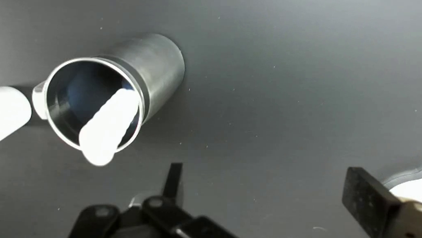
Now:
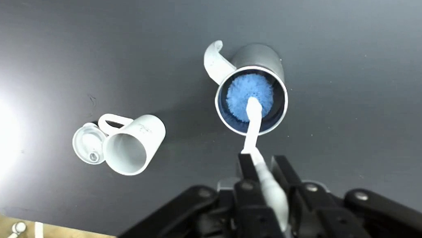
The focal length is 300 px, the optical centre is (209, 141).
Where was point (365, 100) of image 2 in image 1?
[268, 118]
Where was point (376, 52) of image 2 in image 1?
[285, 65]
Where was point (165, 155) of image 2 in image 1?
[30, 141]
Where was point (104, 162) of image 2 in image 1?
out of view
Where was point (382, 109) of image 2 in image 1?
[284, 131]
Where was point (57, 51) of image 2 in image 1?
out of view
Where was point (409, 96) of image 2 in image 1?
[313, 122]
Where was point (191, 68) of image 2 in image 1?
[69, 38]
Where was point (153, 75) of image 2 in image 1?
[19, 36]
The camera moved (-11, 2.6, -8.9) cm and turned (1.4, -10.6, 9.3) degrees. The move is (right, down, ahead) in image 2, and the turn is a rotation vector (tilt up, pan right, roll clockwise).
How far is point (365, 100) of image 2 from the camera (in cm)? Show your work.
Match in image 1: (268, 118)
Lens distortion: small
Without the rotation = (268, 118) rotated by (-1.4, 10.6, -9.3) degrees = (324, 110)
Parallax in x = 324 - 365 = -41 px
Pixels from centre = 324 - 209 = 115 px
Depth = (focal length * move right - pixels from centre * move ahead) / parallax = (300 * (-11) - 115 * (-8.9)) / (-41) = (-3300 - (-1023.5)) / (-41) = -2276.5 / (-41) = 55.5 cm
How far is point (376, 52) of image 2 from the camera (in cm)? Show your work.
Match in image 1: (285, 65)
Lens distortion: small
Without the rotation = (285, 65) rotated by (-1.4, 10.6, -9.3) degrees = (333, 52)
Parallax in x = 333 - 376 = -43 px
Pixels from centre = 333 - 209 = 124 px
Depth = (focal length * move right - pixels from centre * move ahead) / parallax = (300 * (-11) - 124 * (-8.9)) / (-43) = (-3300 - (-1103.6)) / (-43) = -2196.4 / (-43) = 51.1 cm
